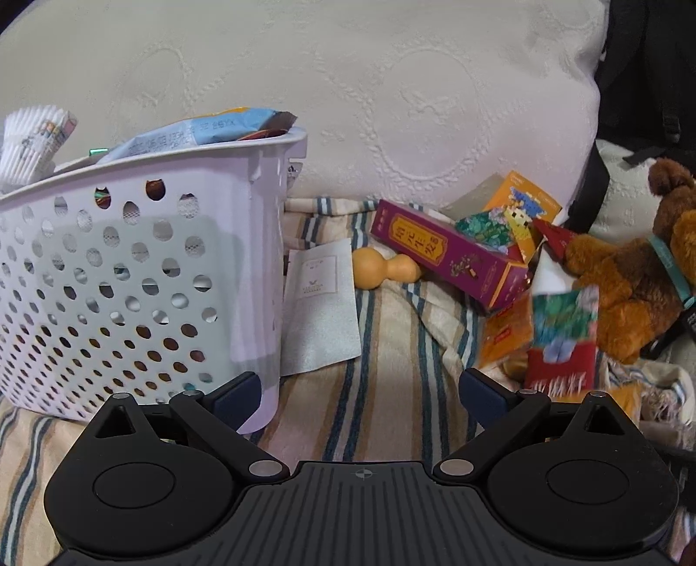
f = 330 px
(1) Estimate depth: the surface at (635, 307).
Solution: 22.4 centimetres
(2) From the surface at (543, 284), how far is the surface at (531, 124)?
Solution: 23.0 centimetres
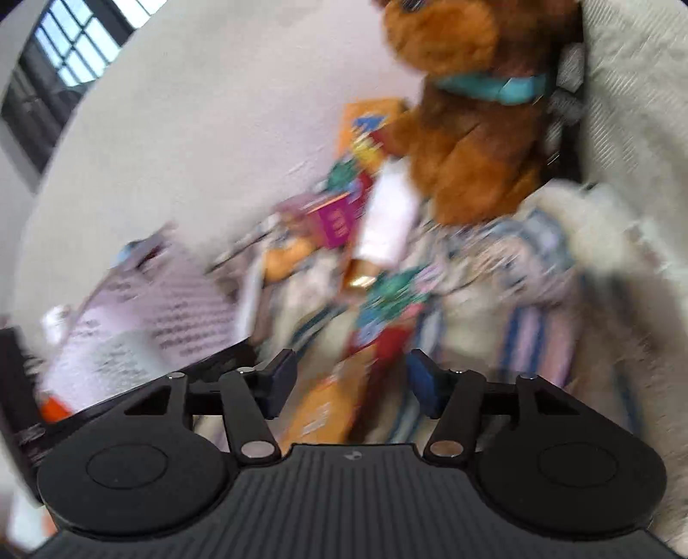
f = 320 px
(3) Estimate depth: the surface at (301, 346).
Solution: 28.1 centimetres
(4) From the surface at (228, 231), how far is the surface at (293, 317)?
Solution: 28.0 centimetres
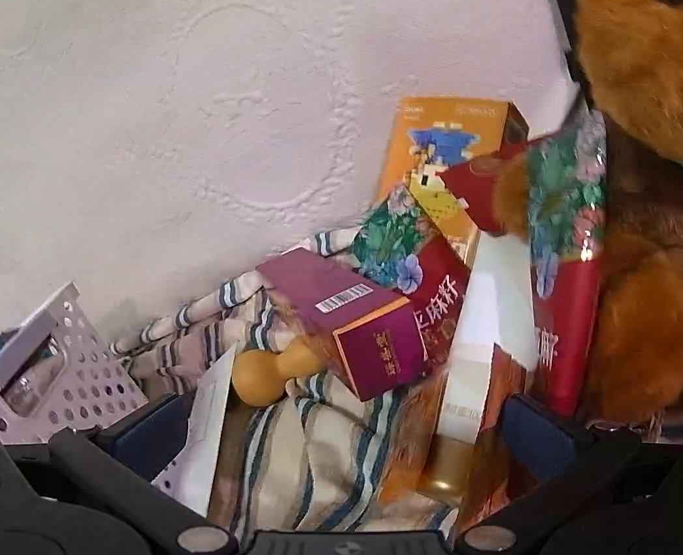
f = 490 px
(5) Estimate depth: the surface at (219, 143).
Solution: 40.0 centimetres
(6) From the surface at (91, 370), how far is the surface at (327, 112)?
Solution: 26.5 centimetres
